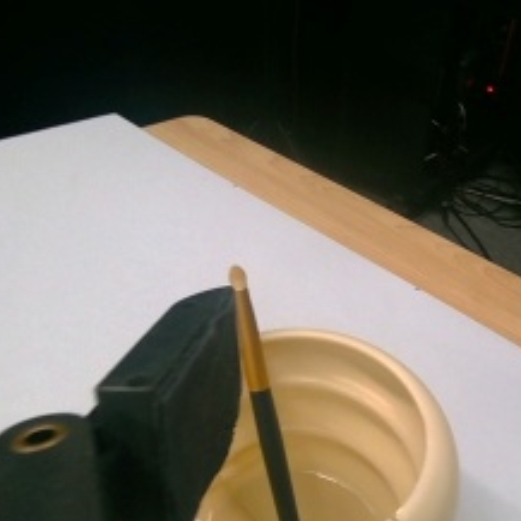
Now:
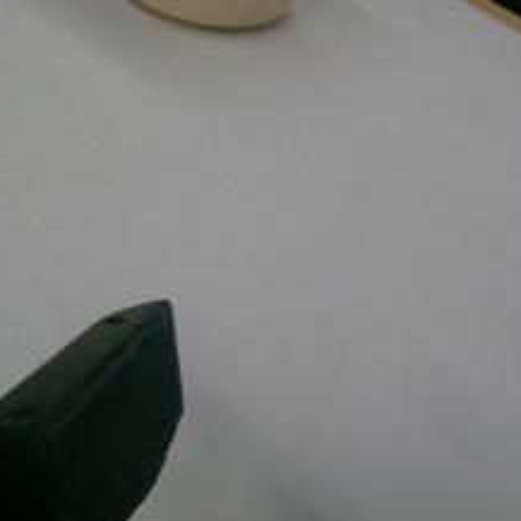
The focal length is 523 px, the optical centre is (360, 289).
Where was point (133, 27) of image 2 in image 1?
out of view
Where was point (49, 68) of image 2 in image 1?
out of view
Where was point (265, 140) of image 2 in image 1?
out of view
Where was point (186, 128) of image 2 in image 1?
out of view
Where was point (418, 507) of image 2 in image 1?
out of view
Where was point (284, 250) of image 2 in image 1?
out of view
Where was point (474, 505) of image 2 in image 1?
out of view
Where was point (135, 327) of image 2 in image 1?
on the gripper
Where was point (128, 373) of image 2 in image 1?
on the gripper
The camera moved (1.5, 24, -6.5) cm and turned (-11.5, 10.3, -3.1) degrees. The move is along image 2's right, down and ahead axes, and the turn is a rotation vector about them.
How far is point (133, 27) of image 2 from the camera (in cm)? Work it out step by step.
In image 1: out of view, so can't triangulate
Estimated depth ~ 25.2 cm
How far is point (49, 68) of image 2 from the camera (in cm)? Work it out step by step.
In image 1: out of view, so can't triangulate
Estimated depth ~ 21.4 cm
